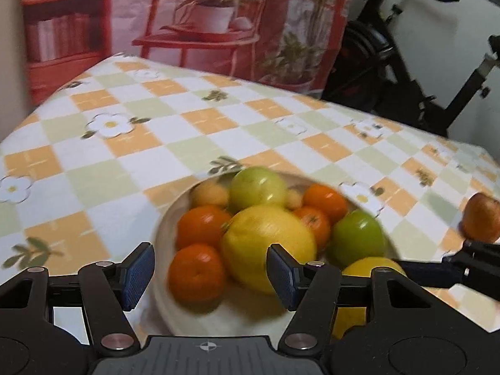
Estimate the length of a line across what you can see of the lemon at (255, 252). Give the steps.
Physical size ≈ 5.4 cm
Edge pixels: (230, 272), (298, 218)
Size in pixels = √((298 − 230)² + (272 − 218)²) = 87 px
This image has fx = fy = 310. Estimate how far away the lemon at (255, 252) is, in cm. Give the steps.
Depth = focal length × physical size / size in pixels = 310 × 5.4 / 87 = 19.2 cm
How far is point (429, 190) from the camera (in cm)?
35.3
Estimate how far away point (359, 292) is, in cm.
9.0
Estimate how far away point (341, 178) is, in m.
0.340
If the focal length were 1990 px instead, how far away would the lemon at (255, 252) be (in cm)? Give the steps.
Depth = focal length × physical size / size in pixels = 1990 × 5.4 / 87 = 123.5 cm
